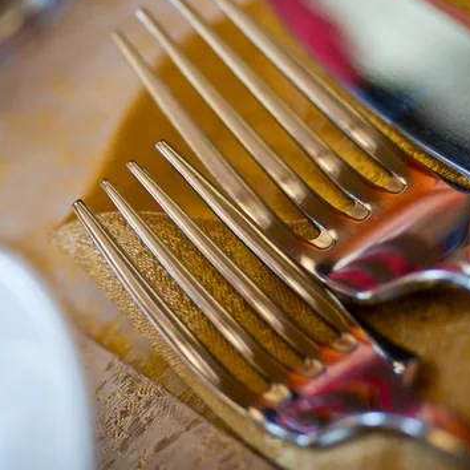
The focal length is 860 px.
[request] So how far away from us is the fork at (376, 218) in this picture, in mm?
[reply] 145
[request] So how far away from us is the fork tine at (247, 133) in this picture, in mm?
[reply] 160
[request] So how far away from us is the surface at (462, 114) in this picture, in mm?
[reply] 149
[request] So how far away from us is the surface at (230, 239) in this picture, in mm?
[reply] 151
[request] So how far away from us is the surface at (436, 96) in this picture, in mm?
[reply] 152
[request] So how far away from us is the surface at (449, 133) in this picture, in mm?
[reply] 150
